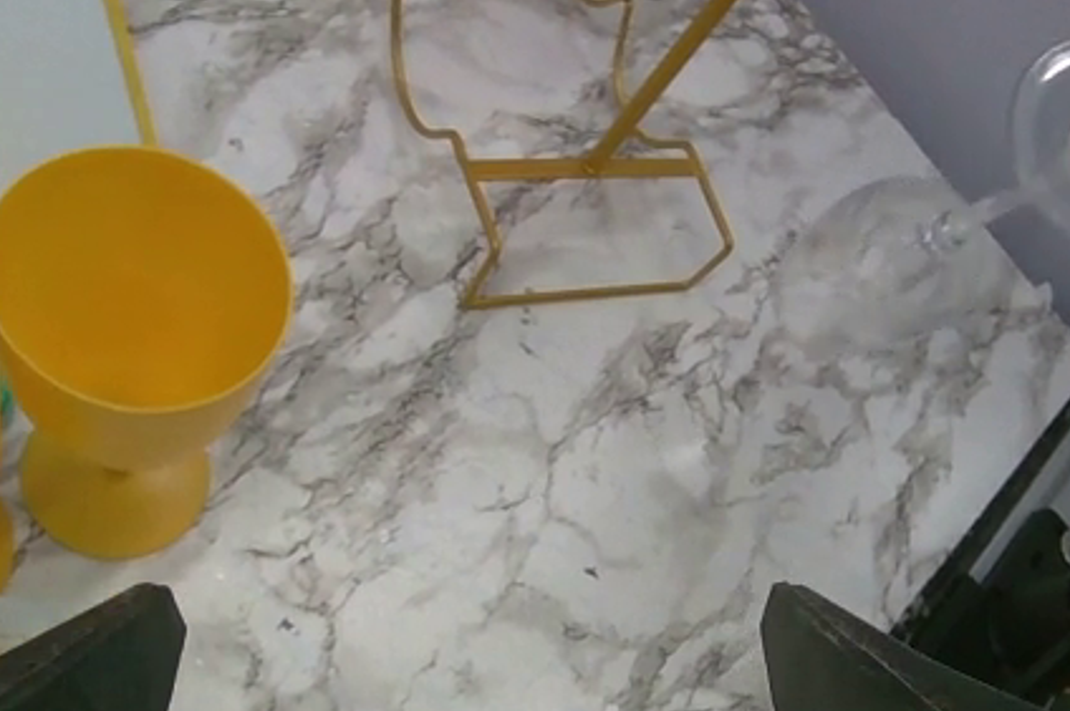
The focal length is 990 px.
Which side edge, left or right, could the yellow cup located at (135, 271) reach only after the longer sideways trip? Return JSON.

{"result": "right"}

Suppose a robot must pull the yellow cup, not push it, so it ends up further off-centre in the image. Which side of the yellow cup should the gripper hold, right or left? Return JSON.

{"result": "left"}

